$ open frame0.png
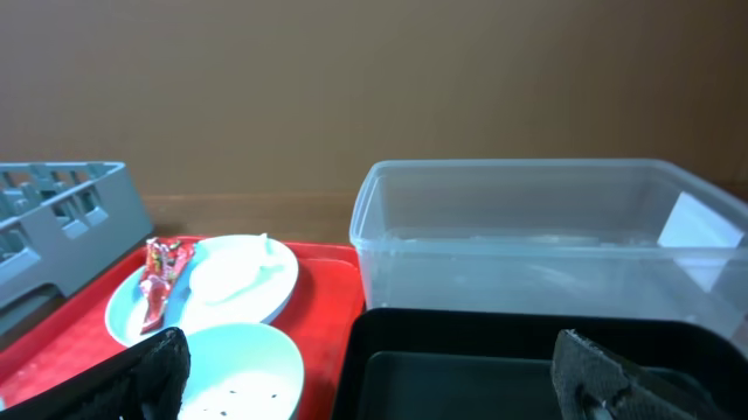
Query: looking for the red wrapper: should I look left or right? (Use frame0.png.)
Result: left
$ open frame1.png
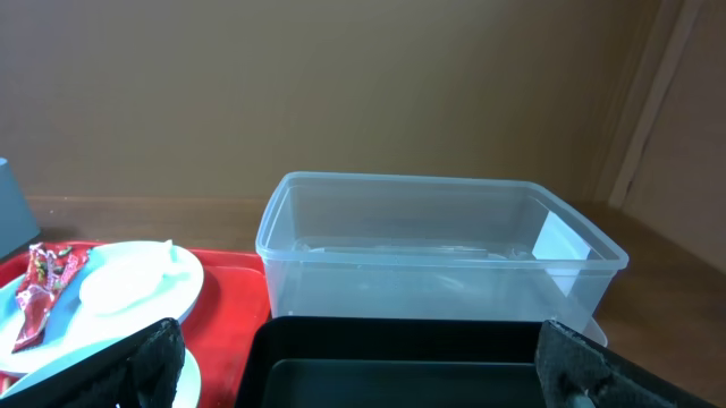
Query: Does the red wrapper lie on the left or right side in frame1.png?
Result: left
